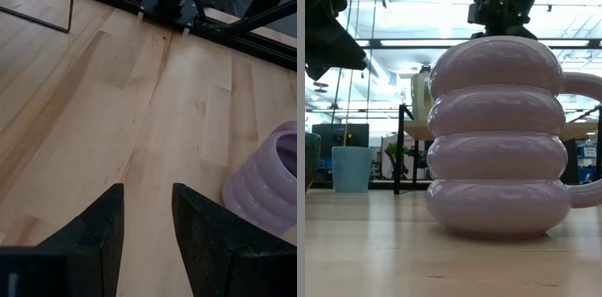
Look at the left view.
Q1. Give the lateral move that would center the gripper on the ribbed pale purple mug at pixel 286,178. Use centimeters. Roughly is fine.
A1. 14 centimeters right, approximately.

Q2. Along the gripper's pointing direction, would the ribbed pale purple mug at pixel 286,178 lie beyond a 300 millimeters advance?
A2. No.

